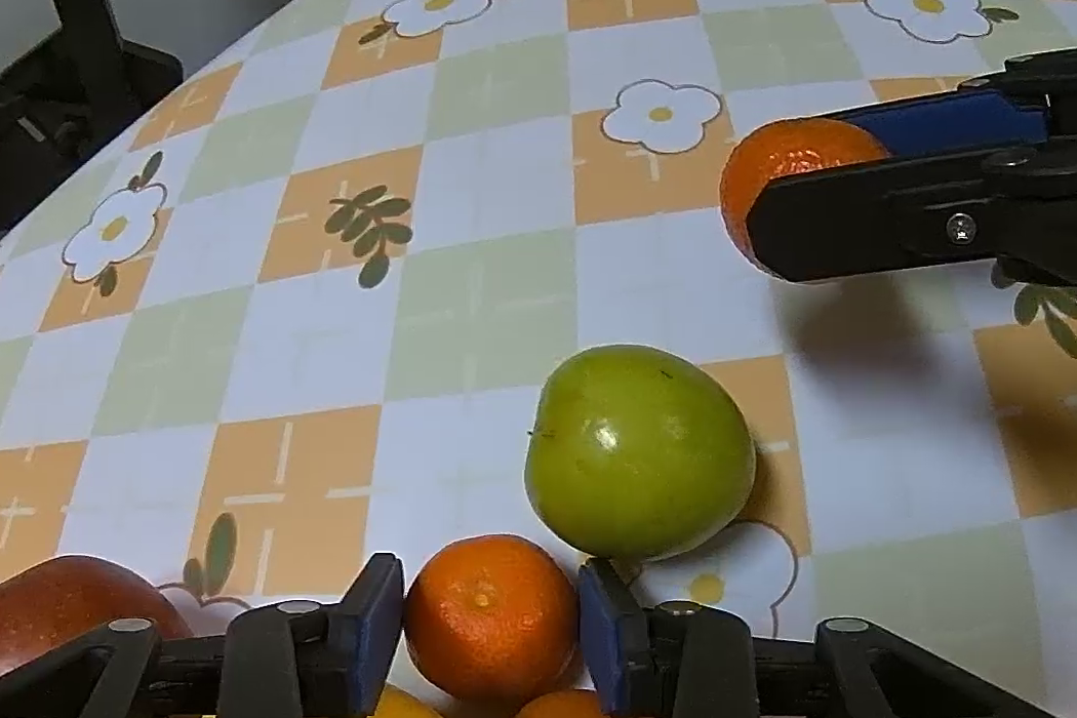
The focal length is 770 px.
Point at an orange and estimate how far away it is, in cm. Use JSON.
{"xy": [491, 617], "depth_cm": 13.8}
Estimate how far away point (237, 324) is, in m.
0.246
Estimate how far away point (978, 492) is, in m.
0.156
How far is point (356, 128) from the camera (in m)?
0.288
